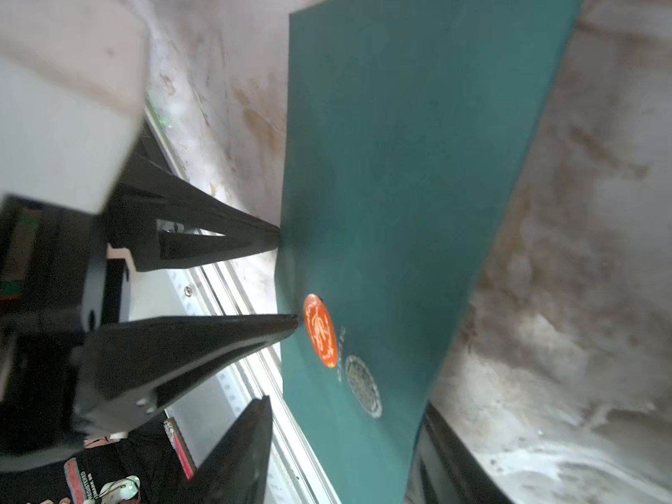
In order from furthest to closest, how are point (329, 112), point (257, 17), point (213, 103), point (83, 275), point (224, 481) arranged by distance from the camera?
point (213, 103) → point (257, 17) → point (329, 112) → point (83, 275) → point (224, 481)

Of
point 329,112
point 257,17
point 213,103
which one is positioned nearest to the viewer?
point 329,112

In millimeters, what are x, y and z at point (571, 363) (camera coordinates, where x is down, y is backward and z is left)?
(31, -84, -70)

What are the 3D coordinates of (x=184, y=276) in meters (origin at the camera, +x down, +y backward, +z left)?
(0.023, -0.279, 0.148)

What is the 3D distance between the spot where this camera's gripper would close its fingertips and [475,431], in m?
0.059

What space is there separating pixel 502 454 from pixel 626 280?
0.247 feet

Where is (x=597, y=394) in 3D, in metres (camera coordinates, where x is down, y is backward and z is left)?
(0.039, -0.081, -0.076)

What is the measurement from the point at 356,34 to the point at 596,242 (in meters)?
0.089

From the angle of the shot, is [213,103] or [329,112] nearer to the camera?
[329,112]

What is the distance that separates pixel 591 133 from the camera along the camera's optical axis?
6.8cm

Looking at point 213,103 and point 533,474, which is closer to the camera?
point 533,474

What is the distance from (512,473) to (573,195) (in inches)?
3.85

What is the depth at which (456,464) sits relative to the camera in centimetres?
6.5

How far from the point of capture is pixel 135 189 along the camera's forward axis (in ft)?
0.347

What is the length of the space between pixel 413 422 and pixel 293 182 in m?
0.109

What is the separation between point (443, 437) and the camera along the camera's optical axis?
7.3 cm

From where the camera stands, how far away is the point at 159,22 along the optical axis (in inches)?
7.40

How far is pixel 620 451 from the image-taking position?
81 mm

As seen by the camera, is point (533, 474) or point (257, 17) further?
point (257, 17)

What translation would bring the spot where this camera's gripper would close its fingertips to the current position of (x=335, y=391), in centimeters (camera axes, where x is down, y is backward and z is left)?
(1.7, -5.2, 0.2)

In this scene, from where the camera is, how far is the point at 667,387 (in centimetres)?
7.1

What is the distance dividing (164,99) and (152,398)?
0.206 meters

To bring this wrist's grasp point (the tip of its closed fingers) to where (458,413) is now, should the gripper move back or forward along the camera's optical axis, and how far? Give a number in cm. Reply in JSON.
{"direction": "forward", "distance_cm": 2.0}

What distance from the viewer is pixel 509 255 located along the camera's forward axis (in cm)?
8.7

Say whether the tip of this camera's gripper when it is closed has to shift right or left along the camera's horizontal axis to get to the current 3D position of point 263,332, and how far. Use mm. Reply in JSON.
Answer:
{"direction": "left", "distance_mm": 29}

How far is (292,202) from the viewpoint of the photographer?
0.458 ft

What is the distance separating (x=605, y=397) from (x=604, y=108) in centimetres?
7.3
